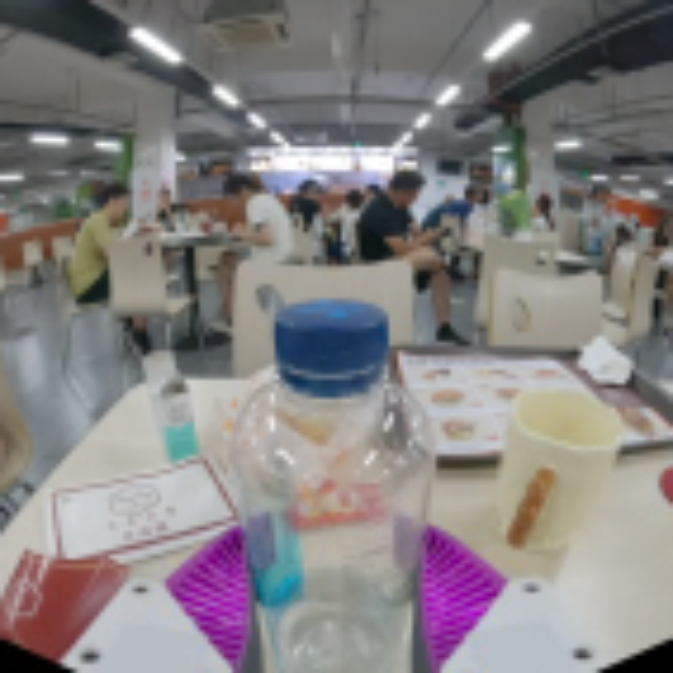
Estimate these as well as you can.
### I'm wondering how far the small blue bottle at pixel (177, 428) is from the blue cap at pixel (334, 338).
~322 millimeters

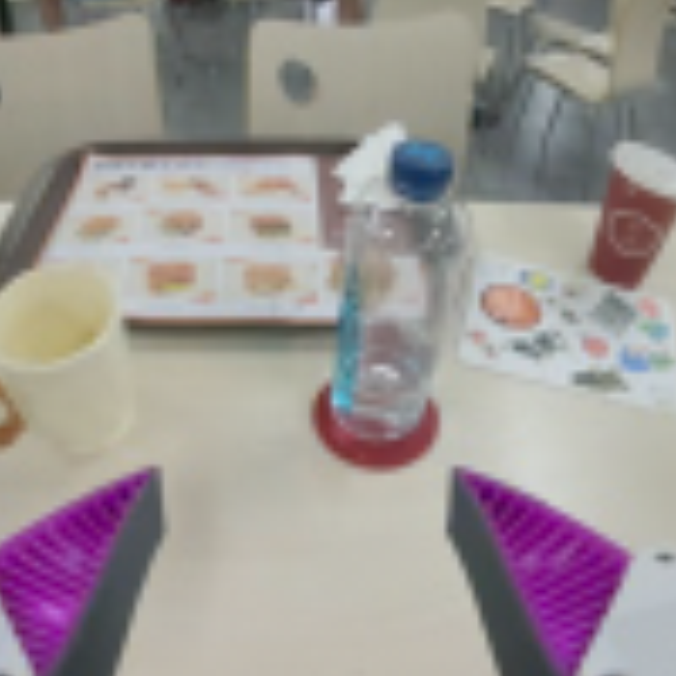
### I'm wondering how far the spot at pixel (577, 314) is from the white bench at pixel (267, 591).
~357 millimeters

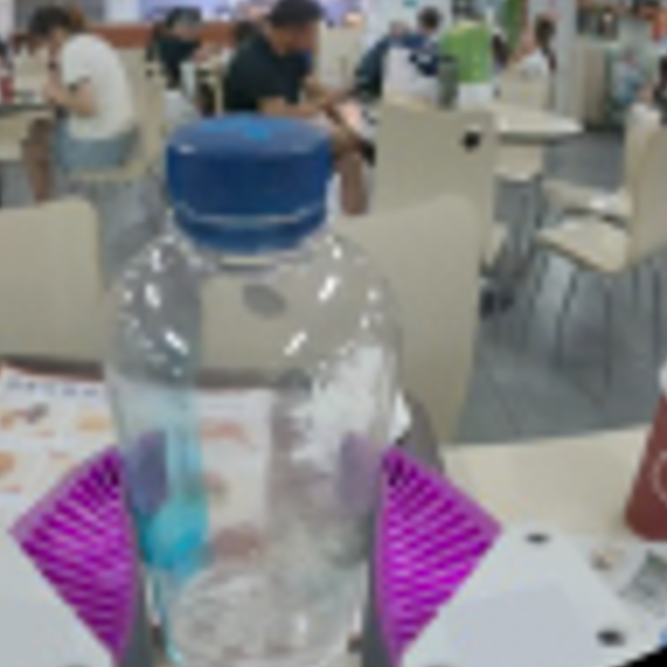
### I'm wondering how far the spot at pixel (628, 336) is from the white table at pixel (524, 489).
~2255 millimeters

